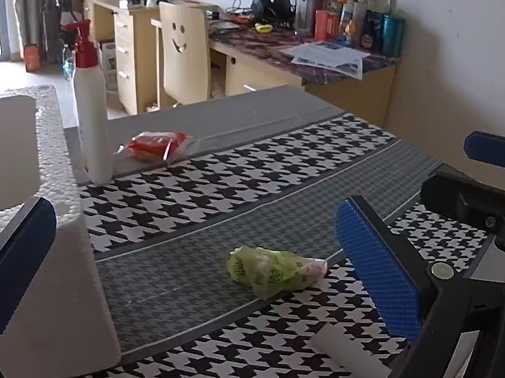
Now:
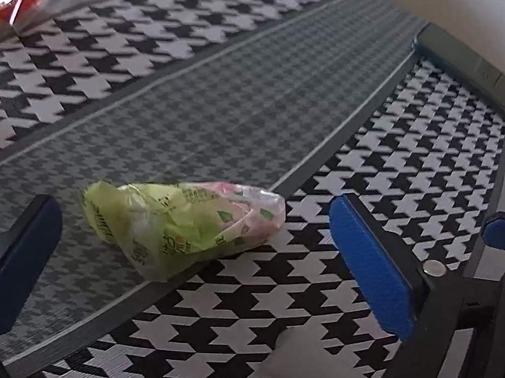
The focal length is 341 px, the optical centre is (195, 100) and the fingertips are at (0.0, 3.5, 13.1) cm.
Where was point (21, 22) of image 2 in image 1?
[170, 159]
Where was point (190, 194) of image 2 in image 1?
[284, 254]
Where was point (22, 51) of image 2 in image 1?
[171, 178]
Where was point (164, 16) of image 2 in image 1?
[262, 165]
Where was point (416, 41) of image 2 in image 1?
[426, 179]
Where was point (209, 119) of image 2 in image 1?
[289, 227]
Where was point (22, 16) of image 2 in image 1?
[171, 155]
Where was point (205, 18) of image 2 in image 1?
[288, 168]
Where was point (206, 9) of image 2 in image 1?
[288, 161]
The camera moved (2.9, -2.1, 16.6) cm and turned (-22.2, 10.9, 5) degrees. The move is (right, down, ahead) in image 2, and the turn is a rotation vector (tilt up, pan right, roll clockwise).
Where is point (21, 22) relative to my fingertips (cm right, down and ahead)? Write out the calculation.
Match in image 1: (170, 159)
Lens distortion: too large to triangulate
Estimated depth ≈ 25.1 cm
Right of the camera ≈ -14.4 cm
Down from the camera ≈ -6.5 cm
From the fingertips = (right, down, depth) − fingertips = (-14.4, -6.5, 25.1) − (0.0, 3.5, 13.1) = (-14.4, -10.0, 12.0) cm
Between the fingers? no
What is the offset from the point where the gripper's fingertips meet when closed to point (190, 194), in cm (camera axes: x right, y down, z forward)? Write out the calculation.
Match in image 1: (284, 254)
Lens distortion: too large to triangulate
Estimated depth ≈ 12.8 cm
Right of the camera = (x − centre x) × depth ÷ focal length = (190 − 195) × 12.8 ÷ 341 = -0.2 cm
Down from the camera = (y − centre y) × depth ÷ focal length = (194 − 100) × 12.8 ÷ 341 = 3.5 cm
From the fingertips = (right, down, depth) − fingertips = (-0.2, 3.5, 12.8) − (0.0, 3.5, 13.1) = (-0.2, 0.0, -0.3) cm
Between the fingers? yes
